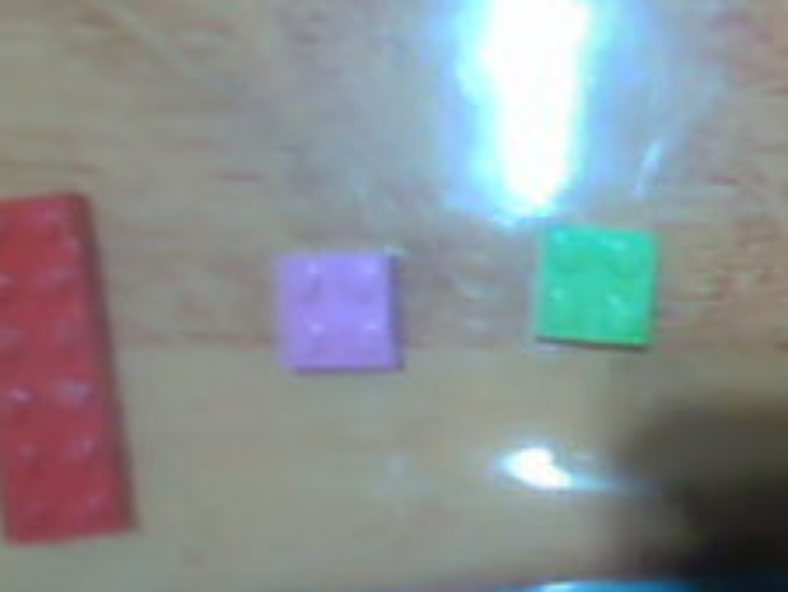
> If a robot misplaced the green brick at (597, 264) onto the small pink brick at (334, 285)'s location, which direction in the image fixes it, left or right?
right
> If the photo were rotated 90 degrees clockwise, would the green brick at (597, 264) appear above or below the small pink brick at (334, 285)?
below
